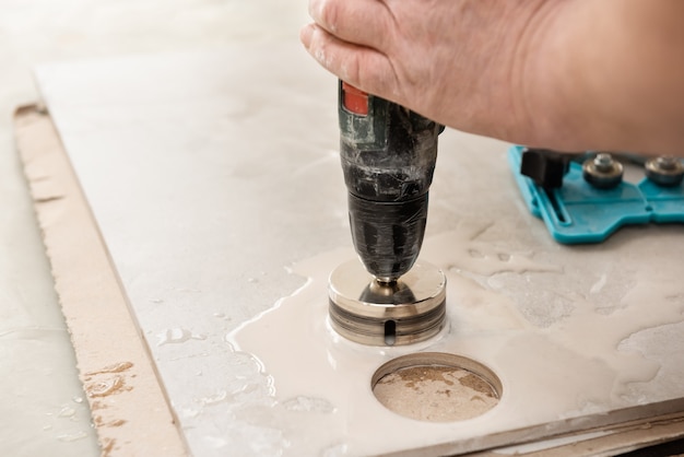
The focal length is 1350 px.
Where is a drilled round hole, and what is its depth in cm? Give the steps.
Pixel: (436, 387)
Endpoints: (370, 382), (500, 390)
Apparent size = √((500 − 370)² + (390 − 382)²) = 130 px
True size ≈ 6.9 cm
Depth = focal length × true size ÷ apparent size = 1350 × 6.9 ÷ 130 = 71.7 cm
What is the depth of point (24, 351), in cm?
75.8
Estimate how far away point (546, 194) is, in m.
0.880
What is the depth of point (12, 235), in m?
0.891
